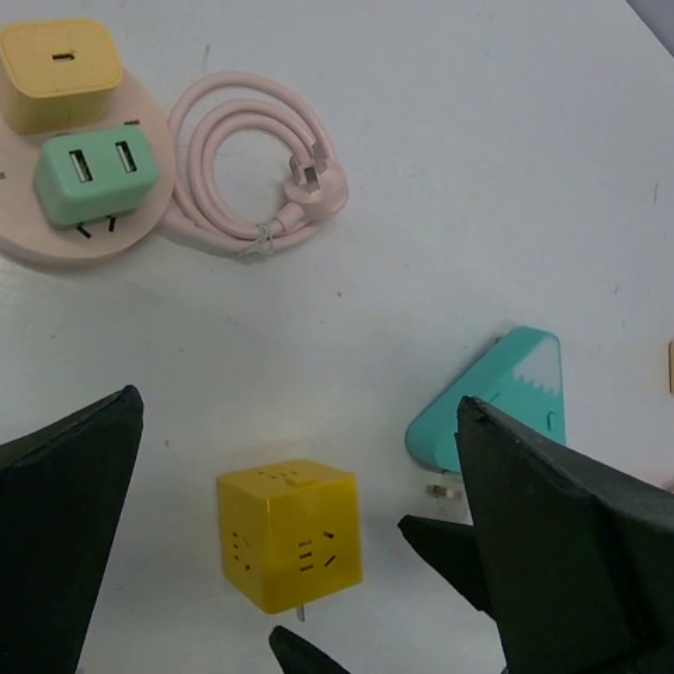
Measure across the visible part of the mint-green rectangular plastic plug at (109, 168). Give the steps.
True size ≈ 5.2 cm
Endpoints: (36, 196), (152, 153)
Apparent size = √((152 − 36)² + (196 − 153)²) = 124 px
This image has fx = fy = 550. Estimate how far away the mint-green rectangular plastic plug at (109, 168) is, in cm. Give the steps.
Distance = focal length × true size ÷ apparent size = 550 × 5.2 ÷ 124 = 23.1 cm
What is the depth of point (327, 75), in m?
0.358
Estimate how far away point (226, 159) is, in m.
0.319
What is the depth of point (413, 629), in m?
0.390
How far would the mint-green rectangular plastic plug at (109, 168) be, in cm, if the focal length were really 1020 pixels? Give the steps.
Distance = focal length × true size ÷ apparent size = 1020 × 5.2 ÷ 124 = 42.8 cm
